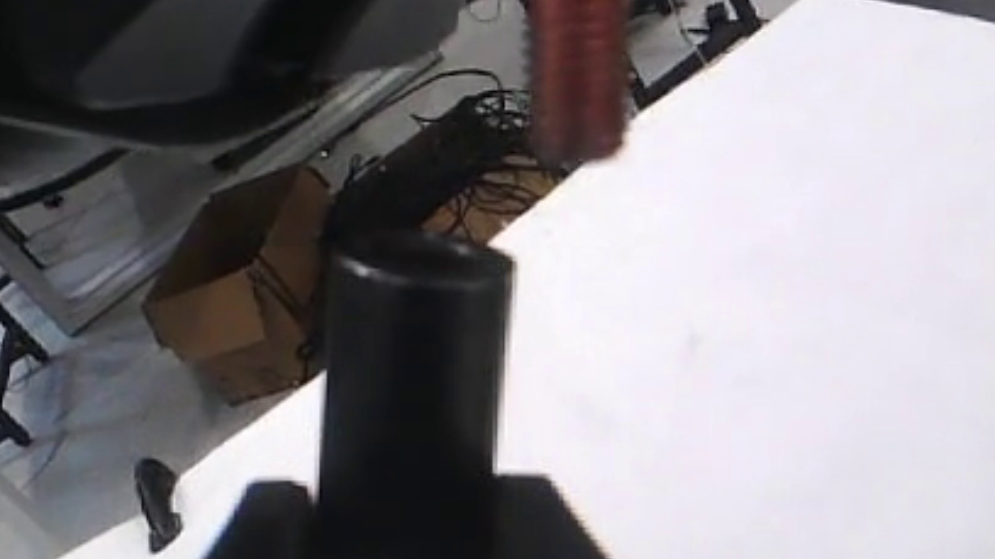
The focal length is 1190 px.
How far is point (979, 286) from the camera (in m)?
0.495
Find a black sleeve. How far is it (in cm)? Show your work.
Pixel: (406, 413)
Opposite edges: (321, 414), (496, 428)
Size in pixels = √((496 − 321)² + (428 − 414)²) = 176 px
Real size ≈ 1.6 cm
Depth = focal length × real size / size in pixels = 1190 × 1.6 / 176 = 10.8 cm
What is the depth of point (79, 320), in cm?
303.0
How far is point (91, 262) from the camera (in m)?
3.168
